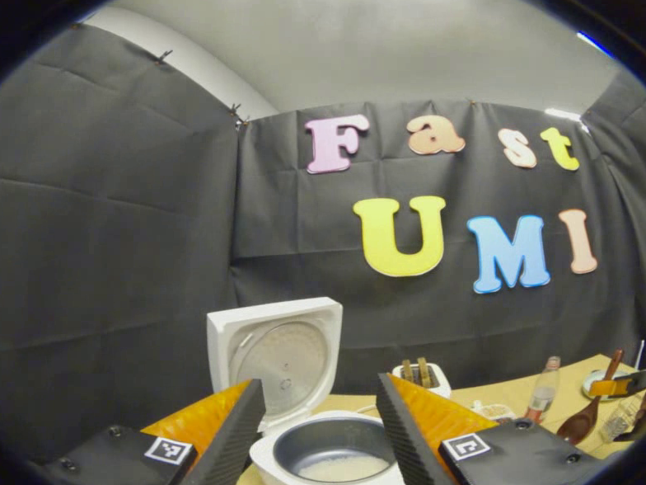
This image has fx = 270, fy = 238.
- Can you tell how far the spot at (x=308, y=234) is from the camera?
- 1099 millimeters
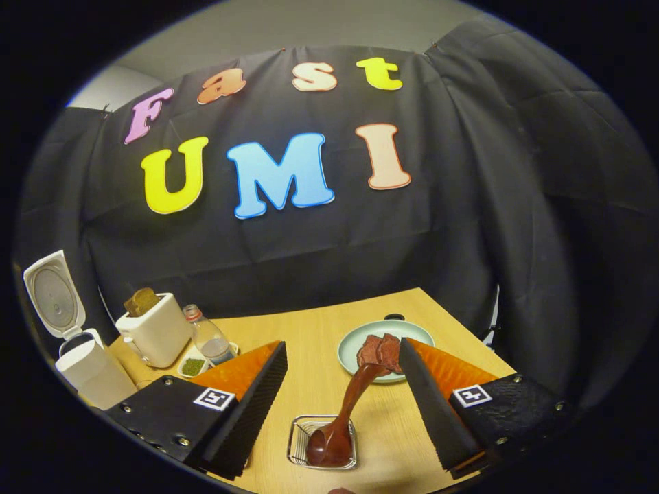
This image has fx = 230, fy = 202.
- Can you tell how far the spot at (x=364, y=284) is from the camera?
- 794 millimeters
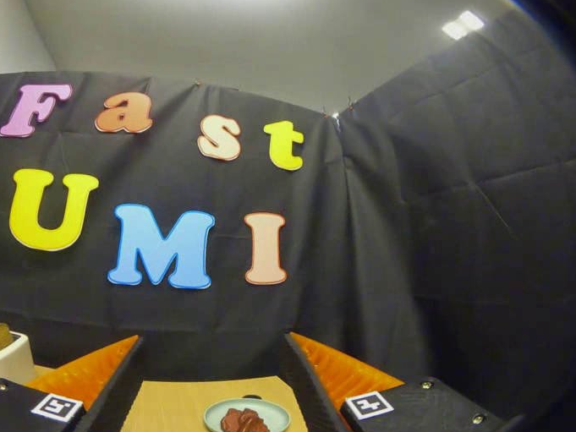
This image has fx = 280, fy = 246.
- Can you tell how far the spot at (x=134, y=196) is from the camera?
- 837 millimeters
